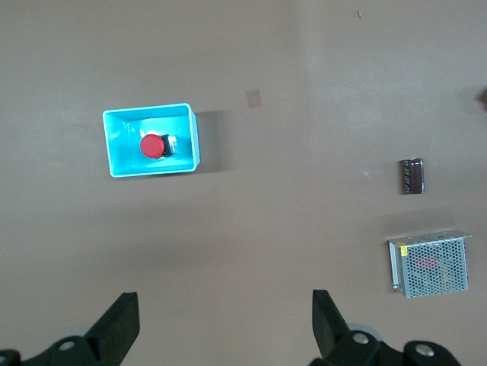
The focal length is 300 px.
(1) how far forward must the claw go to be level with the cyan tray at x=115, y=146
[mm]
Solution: 340 millimetres
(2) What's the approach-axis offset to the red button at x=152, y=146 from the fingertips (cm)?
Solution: 31.2 centimetres
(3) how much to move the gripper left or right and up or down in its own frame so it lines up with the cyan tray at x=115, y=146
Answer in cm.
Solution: 21.0 centimetres to the left / 10.1 centimetres up
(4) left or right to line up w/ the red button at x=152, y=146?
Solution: Left
